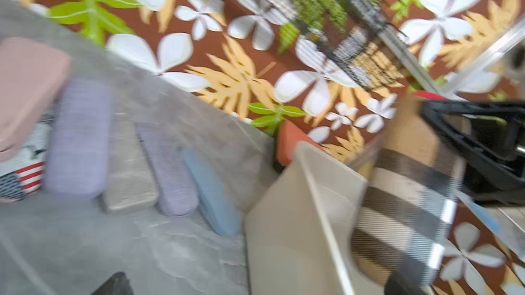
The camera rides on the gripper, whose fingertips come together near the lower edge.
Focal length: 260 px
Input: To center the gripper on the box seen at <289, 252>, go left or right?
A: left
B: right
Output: B
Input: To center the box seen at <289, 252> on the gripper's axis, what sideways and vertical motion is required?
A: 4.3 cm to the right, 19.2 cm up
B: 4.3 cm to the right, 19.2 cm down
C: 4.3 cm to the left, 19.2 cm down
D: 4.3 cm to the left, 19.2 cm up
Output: B
